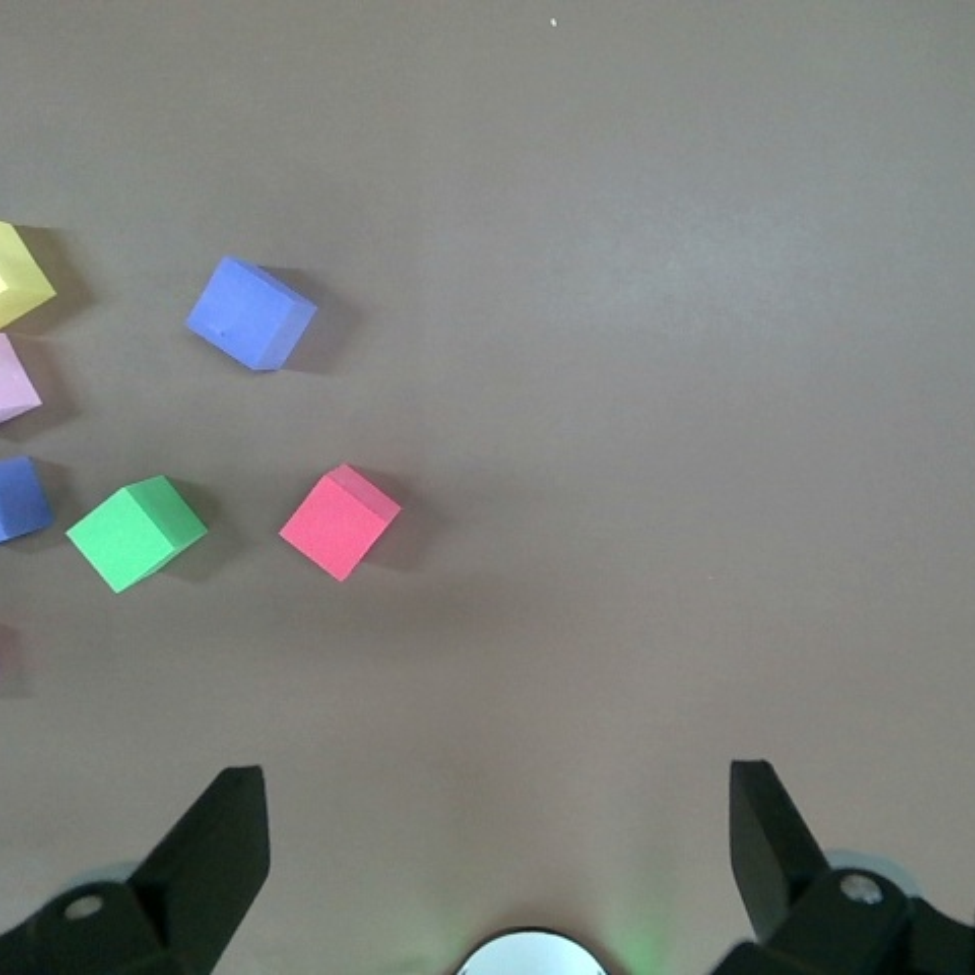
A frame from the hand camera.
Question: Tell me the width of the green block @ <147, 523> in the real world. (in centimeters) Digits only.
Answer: 8.0

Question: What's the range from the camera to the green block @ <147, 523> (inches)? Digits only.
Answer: 23.3

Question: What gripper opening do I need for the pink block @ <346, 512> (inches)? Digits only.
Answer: 2.3

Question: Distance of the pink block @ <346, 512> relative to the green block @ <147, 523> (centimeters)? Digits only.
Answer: 15.2

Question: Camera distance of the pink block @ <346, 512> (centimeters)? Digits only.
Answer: 59.1

